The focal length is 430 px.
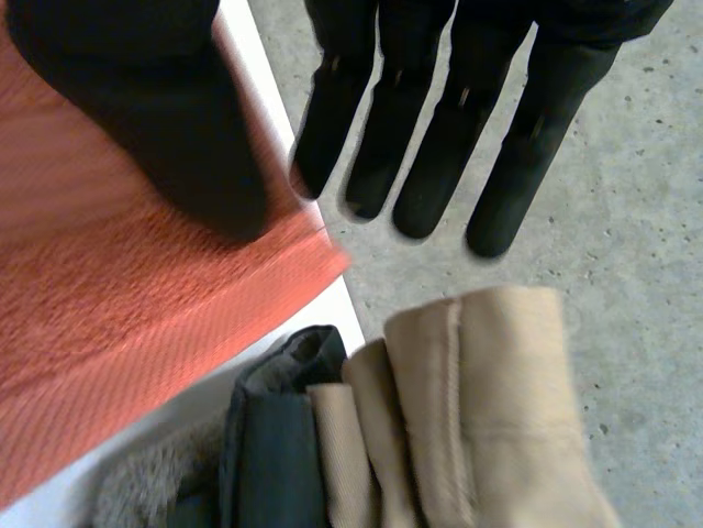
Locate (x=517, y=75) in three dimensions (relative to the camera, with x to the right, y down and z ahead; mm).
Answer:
(177, -193, 448)

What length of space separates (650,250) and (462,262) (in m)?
0.192

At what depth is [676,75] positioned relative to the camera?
416 millimetres

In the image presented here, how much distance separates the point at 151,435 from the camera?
190 mm

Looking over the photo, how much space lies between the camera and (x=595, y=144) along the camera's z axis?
44.3cm

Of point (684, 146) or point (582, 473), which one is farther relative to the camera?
point (684, 146)

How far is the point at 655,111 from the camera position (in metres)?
0.425

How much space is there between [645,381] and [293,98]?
51.3 centimetres

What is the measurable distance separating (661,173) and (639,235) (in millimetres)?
66

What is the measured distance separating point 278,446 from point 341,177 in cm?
42.3

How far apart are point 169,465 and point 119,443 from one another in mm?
52

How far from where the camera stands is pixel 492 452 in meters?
0.103

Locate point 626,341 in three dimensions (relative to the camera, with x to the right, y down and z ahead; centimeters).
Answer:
(30.8, 9.0, 47.4)

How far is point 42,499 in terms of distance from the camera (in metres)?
0.143

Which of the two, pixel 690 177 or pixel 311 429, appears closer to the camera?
pixel 311 429

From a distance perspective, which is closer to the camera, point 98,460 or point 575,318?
point 98,460

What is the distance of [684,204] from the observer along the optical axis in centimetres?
43.5

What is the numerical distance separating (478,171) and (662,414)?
1.121 ft

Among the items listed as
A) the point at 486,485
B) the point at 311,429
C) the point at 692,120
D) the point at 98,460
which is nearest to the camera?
the point at 486,485

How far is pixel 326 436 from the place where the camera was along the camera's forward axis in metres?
0.126

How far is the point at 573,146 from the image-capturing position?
449 millimetres

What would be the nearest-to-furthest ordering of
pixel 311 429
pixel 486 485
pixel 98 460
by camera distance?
1. pixel 486 485
2. pixel 311 429
3. pixel 98 460

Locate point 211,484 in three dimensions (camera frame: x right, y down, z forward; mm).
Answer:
(-43, 70, 135)
